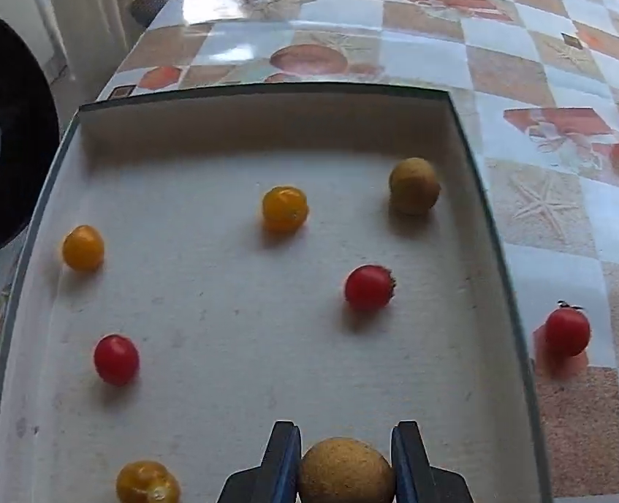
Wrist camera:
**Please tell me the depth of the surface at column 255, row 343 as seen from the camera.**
0.185 m

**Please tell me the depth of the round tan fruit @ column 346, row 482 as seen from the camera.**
0.096 m

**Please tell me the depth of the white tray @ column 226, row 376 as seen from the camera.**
0.177 m

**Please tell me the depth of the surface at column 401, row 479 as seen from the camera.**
0.089 m

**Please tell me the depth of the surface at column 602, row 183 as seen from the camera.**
0.246 m

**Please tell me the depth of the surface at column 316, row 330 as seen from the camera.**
0.188 m

